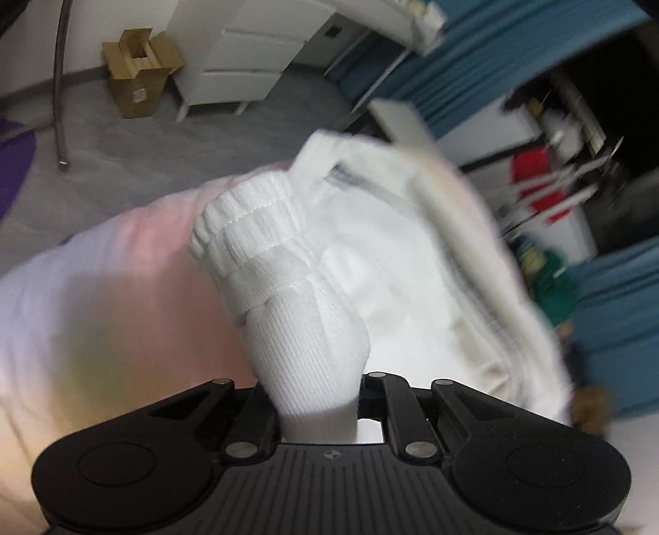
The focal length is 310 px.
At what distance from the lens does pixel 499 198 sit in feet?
4.499

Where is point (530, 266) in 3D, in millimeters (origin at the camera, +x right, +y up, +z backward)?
(1045, 106, -1390)

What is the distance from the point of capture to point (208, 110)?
3.849ft

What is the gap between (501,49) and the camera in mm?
1214

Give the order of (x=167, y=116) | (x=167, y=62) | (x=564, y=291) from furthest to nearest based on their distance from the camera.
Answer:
(x=564, y=291) → (x=167, y=116) → (x=167, y=62)

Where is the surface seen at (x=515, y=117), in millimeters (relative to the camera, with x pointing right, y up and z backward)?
(1110, 1030, -1421)

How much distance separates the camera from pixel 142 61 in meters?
0.798

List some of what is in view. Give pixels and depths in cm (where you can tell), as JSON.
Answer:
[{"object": "white garment", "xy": [330, 280]}, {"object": "cardboard box", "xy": [138, 72], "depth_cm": 74.8}]

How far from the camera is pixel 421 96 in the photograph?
167.1 cm

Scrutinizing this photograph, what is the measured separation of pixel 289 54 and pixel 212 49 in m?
0.358

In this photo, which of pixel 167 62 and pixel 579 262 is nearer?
pixel 167 62

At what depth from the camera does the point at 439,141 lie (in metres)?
1.808

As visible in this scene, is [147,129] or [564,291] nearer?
[147,129]

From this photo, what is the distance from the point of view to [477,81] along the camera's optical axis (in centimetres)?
139.1

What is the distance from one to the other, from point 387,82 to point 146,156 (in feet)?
5.280

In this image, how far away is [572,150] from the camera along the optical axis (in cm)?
157.7

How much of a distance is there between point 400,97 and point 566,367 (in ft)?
6.390

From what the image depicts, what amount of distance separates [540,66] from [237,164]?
1.777m
